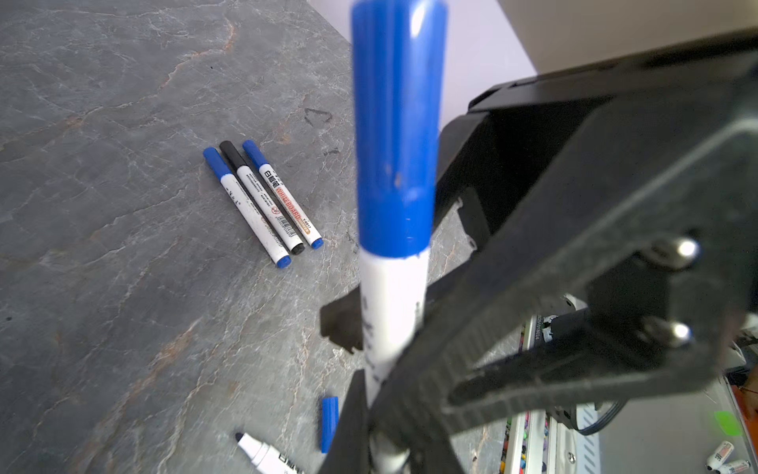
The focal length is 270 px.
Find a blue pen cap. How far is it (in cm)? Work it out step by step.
Position in the image: (211, 155)
Edges: (206, 148), (224, 175)
Apparent size = √((224 - 206)² + (175 - 148)²) = 32 px
True size ≈ 3.4 cm
Distance from the camera = focal length · true size / apparent size = 270 · 3.4 / 32 = 28.7 cm
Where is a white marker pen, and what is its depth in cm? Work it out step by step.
Position in the image: (267, 172)
Edges: (244, 141), (319, 246)
Apparent size = √((319 - 244)² + (246 - 141)²) = 129 px
True size ≈ 13.9 cm
Distance from the camera = focal length · true size / apparent size = 270 · 13.9 / 129 = 29.1 cm
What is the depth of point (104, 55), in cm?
27.4
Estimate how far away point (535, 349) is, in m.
0.071
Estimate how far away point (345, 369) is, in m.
0.241
